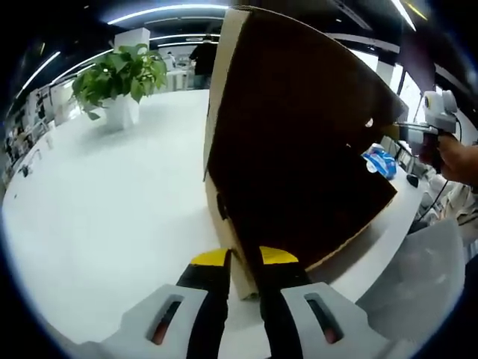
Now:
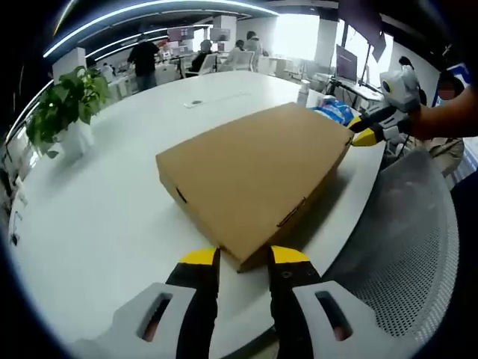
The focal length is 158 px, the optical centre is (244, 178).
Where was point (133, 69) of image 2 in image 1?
[193, 66]
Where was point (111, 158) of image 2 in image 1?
[152, 143]
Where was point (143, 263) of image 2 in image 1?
[151, 259]
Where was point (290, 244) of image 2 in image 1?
hidden
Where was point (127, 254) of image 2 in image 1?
[138, 244]
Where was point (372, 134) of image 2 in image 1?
moved
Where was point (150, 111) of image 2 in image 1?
[202, 112]
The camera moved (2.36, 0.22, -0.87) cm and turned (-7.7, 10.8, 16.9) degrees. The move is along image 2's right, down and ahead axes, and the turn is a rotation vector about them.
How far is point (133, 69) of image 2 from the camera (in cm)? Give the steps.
In image 1: (193, 66)
Lens distortion: too large to triangulate
Depth ≈ 165.1 cm
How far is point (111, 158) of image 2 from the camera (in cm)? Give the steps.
In image 1: (152, 143)
Lens distortion: too large to triangulate
Depth ≈ 30.6 cm
